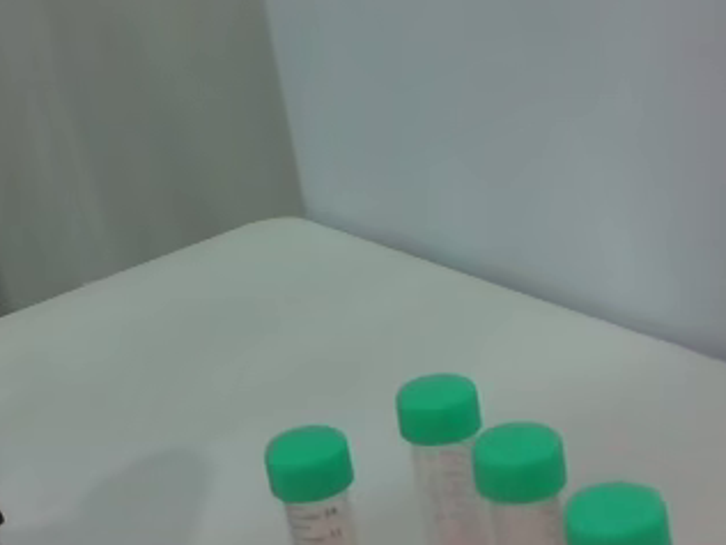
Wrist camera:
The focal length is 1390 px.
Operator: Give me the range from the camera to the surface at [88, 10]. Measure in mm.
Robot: It's 1188 millimetres away.
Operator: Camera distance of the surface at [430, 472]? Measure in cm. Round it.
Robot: Roughly 35 centimetres from the viewpoint.
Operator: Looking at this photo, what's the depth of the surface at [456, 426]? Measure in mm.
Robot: It's 344 millimetres away.
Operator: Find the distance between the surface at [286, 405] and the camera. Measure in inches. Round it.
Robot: Somewhere near 25 inches.
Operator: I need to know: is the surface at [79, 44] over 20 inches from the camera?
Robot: Yep
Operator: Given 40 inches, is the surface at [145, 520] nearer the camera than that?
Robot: Yep
